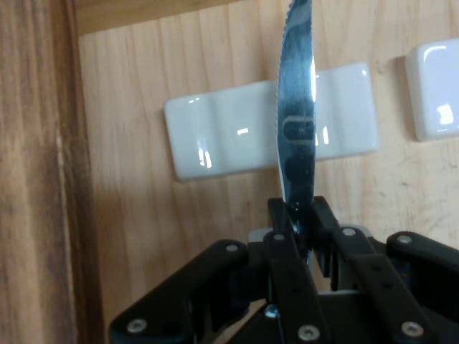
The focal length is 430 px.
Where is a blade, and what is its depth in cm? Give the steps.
Location: (297, 114)
Edge pixels: (277, 104), (314, 104)
Apparent size = 314 − 277 = 37 px
Physical size ≈ 1.5 cm
Distance from the camera = focal length × physical size / apparent size = 430 × 1.5 / 37 = 17.4 cm
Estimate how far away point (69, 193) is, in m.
0.137
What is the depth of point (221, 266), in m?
0.131
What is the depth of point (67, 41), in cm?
14.5
